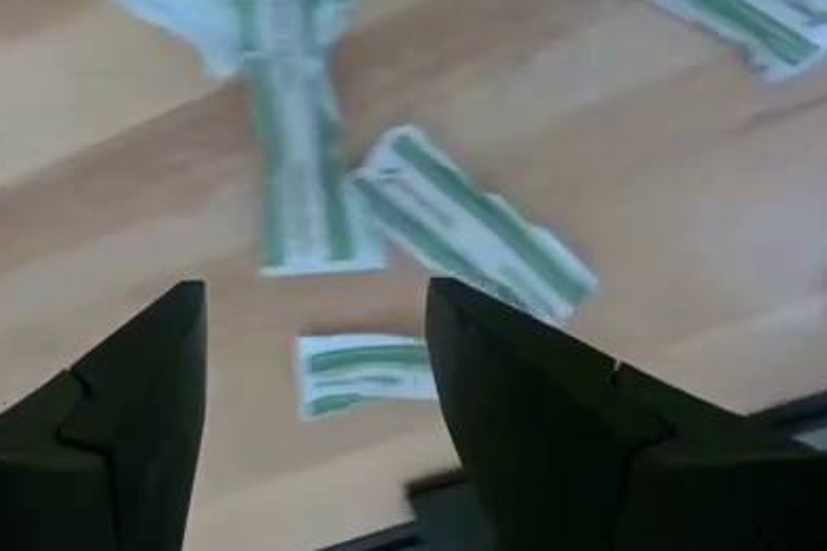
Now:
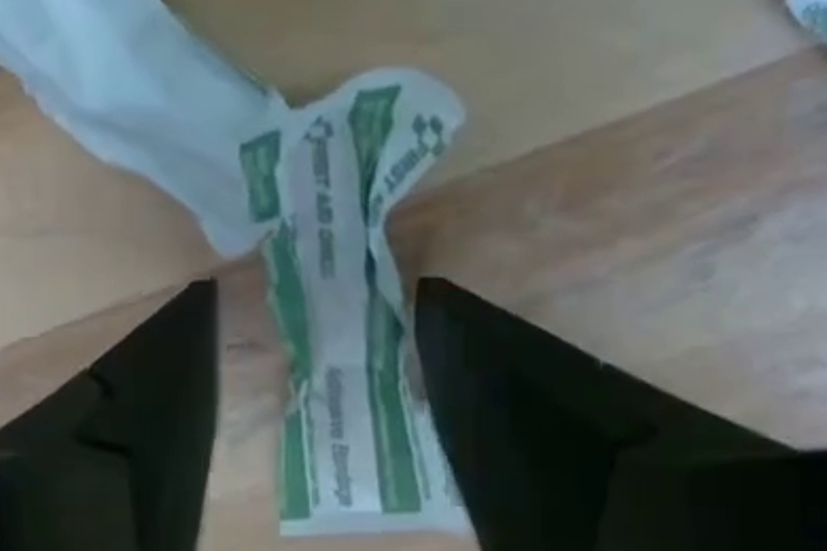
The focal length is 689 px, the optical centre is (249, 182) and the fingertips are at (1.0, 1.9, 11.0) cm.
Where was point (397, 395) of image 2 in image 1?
[334, 180]
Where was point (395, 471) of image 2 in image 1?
[334, 231]
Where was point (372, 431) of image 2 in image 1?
[320, 204]
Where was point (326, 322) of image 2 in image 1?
[283, 120]
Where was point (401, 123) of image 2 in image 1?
out of view
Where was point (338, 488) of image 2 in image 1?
[302, 246]
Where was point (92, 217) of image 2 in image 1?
[137, 60]
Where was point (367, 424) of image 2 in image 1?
[318, 200]
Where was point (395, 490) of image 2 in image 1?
[335, 245]
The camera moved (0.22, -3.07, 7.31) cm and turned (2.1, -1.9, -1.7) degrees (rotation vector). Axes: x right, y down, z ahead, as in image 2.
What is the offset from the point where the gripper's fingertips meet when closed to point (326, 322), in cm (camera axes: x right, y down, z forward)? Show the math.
Same point in image 1: (283, 120)
Lens distortion: small
Corrected for the turn = (283, 120) rotated by (-2.1, 1.9, 1.7) degrees = (307, 147)
Shift in y = 147 - 322 = -175 px
Pixels from centre = 147 - 182 = -35 px
Depth = (focal length * move down - pixels from centre * move ahead) / shift = (689 * (-3.07) - (-35) * 7.31) / (-175) = (-2115.23 - (-255.85)) / (-175) = -1859.38 / (-175) = 10.6 cm
Right of the camera = (x - centre x) * depth / focal length = (326 - 249) * 10.6 / 689 = 1.2 cm
Down from the camera = (y - centre y) * depth / focal length = (322 - 182) * 10.6 / 689 = 2.2 cm
Offset = (right, down, depth) - fingertips = (1.2, 2.2, 10.6) - (1.0, 1.9, 11.0) = (0.2, 0.3, -0.4) cm
Would the fingertips close on that exact spot? yes
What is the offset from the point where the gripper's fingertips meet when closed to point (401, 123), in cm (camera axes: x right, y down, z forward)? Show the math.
Same point in image 1: out of view, so can't triangulate
Depth ~ 9.7 cm
Right of the camera = (x - centre x) * depth / focal length = (401 - 249) * 9.7 / 689 = 2.1 cm
Down from the camera = (y - centre y) * depth / focal length = (123 - 182) * 9.7 / 689 = -0.8 cm
Offset = (right, down, depth) - fingertips = (2.1, -0.8, 9.7) - (1.0, 1.9, 11.0) = (1.1, -2.7, -1.3) cm
Would the fingertips close on that exact spot? no
